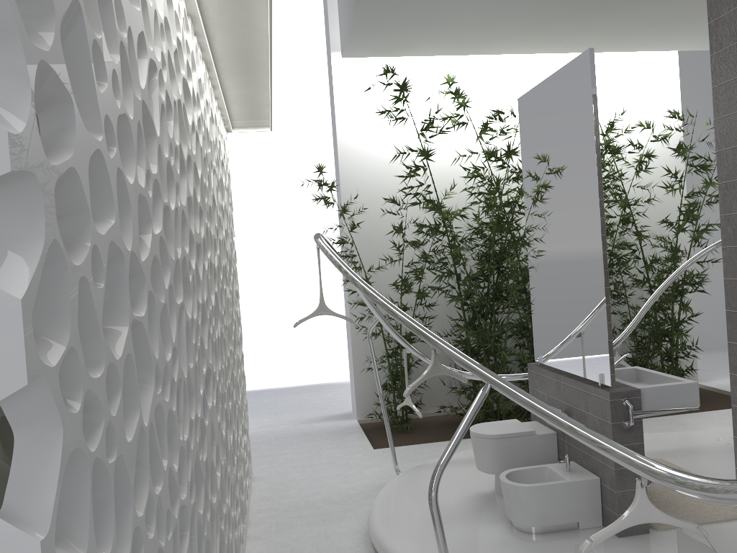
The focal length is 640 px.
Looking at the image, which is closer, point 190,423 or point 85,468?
point 85,468

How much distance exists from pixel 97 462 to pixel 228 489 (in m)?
2.52

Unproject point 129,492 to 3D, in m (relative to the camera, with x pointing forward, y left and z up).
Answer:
(1.27, 0.47, -0.43)

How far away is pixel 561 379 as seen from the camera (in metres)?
4.29

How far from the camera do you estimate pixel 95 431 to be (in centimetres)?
109

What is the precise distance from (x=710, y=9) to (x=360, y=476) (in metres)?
4.35

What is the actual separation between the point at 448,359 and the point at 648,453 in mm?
2942

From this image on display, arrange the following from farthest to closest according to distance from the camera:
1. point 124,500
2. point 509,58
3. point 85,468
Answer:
point 509,58
point 124,500
point 85,468

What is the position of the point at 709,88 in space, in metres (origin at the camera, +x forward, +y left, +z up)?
(10.72, -5.72, 3.15)

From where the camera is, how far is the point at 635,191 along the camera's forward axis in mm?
8142

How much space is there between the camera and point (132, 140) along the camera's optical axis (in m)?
1.53

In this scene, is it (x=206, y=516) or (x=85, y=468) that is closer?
(x=85, y=468)

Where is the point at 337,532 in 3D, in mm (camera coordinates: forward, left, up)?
(4419, 212, -1772)

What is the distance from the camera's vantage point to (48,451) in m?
0.88

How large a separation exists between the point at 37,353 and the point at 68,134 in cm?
41

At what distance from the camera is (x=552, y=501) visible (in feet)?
12.5

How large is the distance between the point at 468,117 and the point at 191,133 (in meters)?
5.40

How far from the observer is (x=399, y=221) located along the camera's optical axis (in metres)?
7.69

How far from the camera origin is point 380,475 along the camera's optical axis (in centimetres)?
555

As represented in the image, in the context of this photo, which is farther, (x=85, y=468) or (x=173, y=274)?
(x=173, y=274)

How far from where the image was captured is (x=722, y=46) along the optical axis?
2592 mm

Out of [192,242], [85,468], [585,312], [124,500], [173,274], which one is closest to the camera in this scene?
[85,468]

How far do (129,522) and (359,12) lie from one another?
5.06 metres
